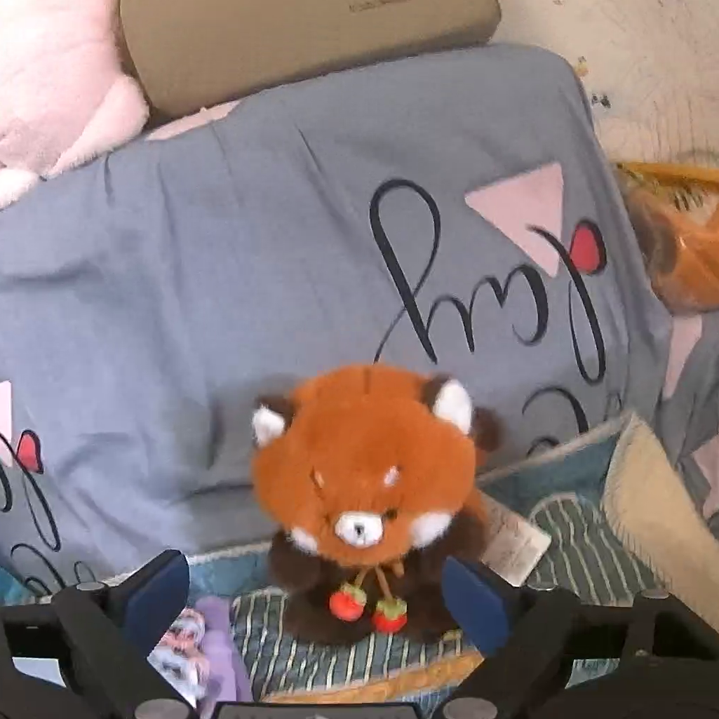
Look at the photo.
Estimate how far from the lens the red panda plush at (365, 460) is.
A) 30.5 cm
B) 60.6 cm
A
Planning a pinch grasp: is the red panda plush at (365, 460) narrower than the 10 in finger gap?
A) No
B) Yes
B
